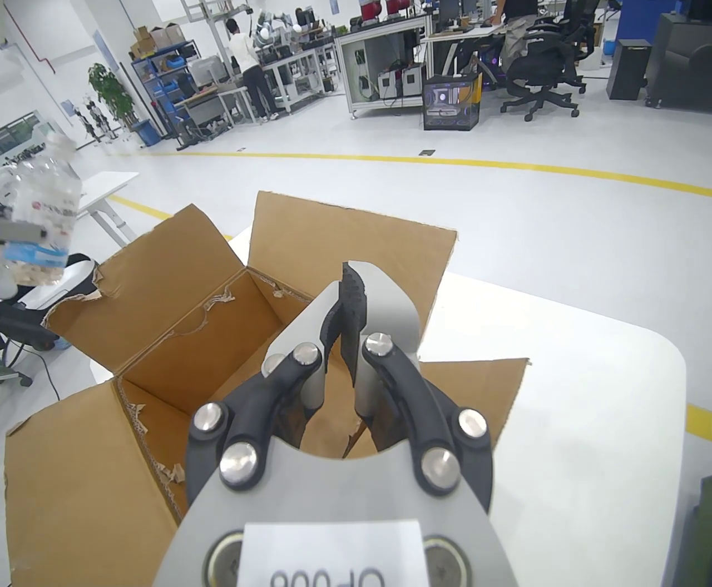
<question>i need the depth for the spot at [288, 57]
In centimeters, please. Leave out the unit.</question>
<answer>432.1</answer>
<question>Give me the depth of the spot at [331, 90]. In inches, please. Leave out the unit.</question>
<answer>197.2</answer>
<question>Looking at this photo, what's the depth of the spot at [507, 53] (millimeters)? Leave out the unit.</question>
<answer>2302</answer>
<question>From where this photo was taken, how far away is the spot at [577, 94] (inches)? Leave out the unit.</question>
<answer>104.9</answer>
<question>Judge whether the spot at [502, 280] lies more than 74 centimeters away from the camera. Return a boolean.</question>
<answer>true</answer>
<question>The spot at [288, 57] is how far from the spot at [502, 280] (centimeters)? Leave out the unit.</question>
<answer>515.2</answer>
